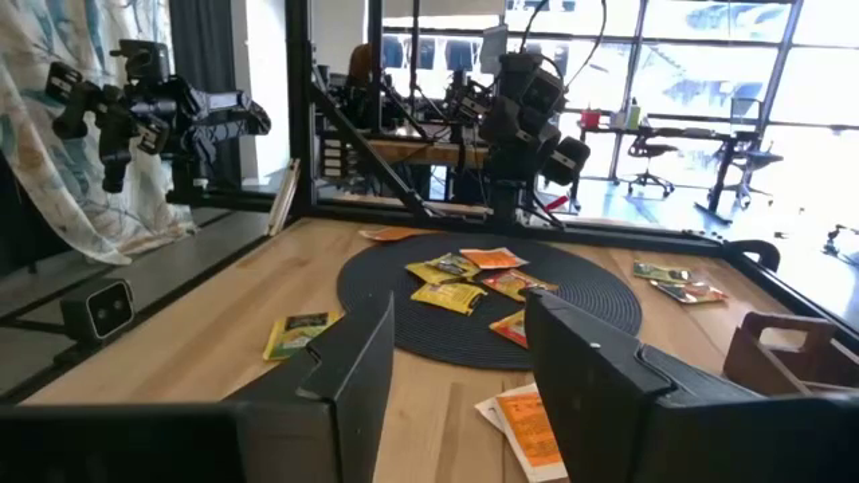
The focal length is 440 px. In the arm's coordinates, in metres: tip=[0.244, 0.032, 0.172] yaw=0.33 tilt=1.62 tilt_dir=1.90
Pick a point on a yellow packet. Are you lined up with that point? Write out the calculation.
Yellow packet: pixel (451, 295)
Going straight down, the gripper lands: below the image
Gap right in the image ~ 0.021 m
Gap up in the image ~ 0.380 m
Image right, in the arm's axes = (cos(yaw), sin(yaw)) = (cos(0.33), sin(0.33)) = (0.946, 0.324)
Image up, in the arm's axes = (-sin(yaw), cos(yaw)) = (-0.324, 0.946)
Move = gap right * image right + gap up * image up = 0.021 * (0.946, 0.324) + 0.380 * (-0.324, 0.946) = (-0.103, 0.366) m
Target = tip + move = (0.244, 0.032) + (-0.103, 0.366) = (0.141, 0.398) m
Length of the move = sqrt((-0.103)**2 + 0.366**2) = 0.380 m
Lined up (within 0.02 m)? 0.380 >= 0.02, so no
